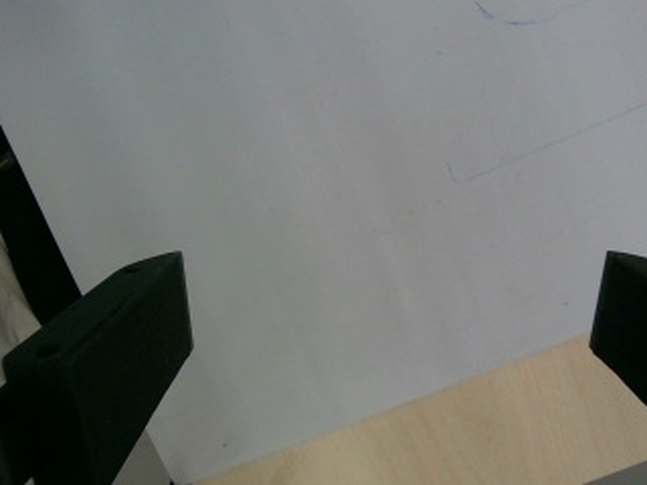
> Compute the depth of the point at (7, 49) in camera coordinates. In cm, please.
32.6 cm
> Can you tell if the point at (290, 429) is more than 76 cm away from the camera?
no
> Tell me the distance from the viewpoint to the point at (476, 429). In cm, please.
34.2 cm
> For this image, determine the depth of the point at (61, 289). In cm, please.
47.1 cm
